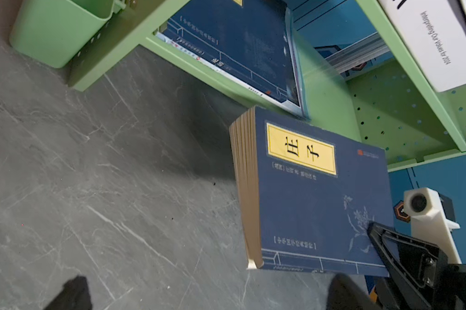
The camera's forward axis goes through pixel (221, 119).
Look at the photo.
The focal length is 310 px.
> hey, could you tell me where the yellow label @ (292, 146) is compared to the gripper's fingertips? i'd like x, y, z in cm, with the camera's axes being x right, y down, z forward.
(7.9, -2.4, 20.7)
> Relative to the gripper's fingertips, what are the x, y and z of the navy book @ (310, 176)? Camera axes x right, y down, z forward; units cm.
(9.7, 0.3, 20.7)
